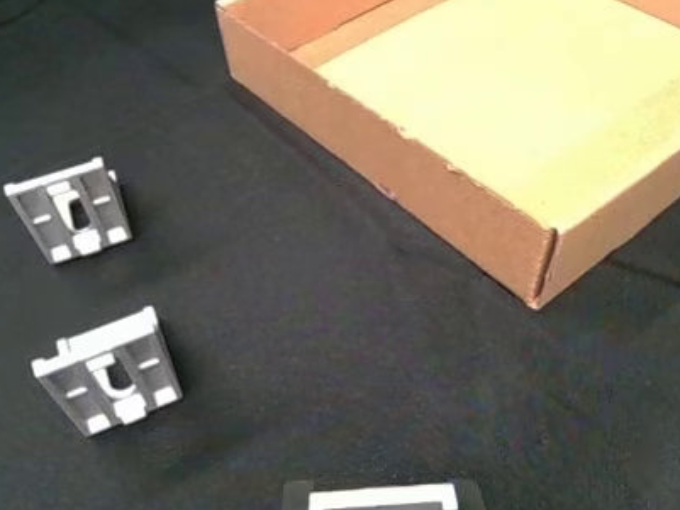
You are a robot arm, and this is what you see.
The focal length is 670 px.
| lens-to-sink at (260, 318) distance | not in view |
| the box at (384, 129) depth estimate | 25.6 centimetres |
